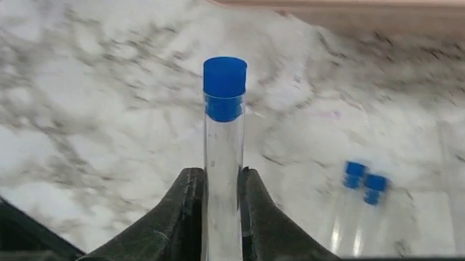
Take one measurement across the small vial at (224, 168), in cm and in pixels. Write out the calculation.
True span ~ 1.2 cm
Endpoints: (205, 168), (241, 168)
Span in the image = 241 - 205 = 36 px
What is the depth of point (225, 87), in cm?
12.2
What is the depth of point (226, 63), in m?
0.124
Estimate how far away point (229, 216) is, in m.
0.149
